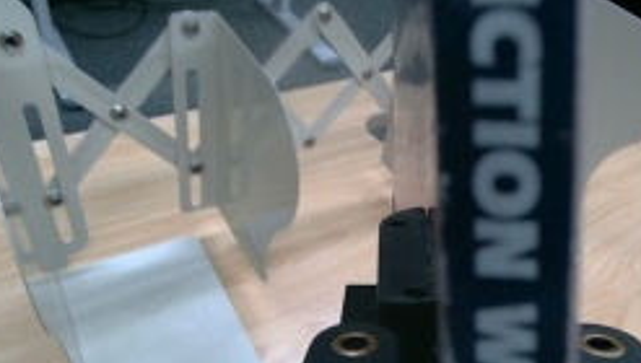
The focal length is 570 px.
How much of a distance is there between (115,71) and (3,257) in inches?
55.37

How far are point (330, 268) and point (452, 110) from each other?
34.5 cm

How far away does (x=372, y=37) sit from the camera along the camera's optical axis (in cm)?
202.9

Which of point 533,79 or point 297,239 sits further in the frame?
point 297,239

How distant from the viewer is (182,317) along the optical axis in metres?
0.34

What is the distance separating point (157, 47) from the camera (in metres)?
0.30

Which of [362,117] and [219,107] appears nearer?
[219,107]

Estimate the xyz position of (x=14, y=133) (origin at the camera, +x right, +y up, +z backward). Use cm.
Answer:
(-14.1, 2.1, -28.2)

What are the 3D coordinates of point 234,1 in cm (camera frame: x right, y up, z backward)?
(-29.4, 63.6, -210.1)

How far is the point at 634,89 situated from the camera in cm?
34.1

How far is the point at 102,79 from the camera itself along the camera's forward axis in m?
1.63

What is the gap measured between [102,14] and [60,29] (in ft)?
0.49

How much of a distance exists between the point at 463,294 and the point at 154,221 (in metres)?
0.37

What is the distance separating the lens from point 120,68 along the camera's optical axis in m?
1.68

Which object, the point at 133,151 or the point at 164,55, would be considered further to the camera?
the point at 133,151

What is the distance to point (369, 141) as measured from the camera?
49.0 centimetres

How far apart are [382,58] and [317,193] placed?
0.372 feet

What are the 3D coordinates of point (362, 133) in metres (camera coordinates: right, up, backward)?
(0.038, 0.041, -0.497)

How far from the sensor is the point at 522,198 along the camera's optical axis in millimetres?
40

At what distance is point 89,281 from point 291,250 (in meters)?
0.12

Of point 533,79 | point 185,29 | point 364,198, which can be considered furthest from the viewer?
point 364,198

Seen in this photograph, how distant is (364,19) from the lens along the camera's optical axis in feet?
6.98

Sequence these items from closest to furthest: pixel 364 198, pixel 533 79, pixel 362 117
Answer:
pixel 533 79 → pixel 364 198 → pixel 362 117
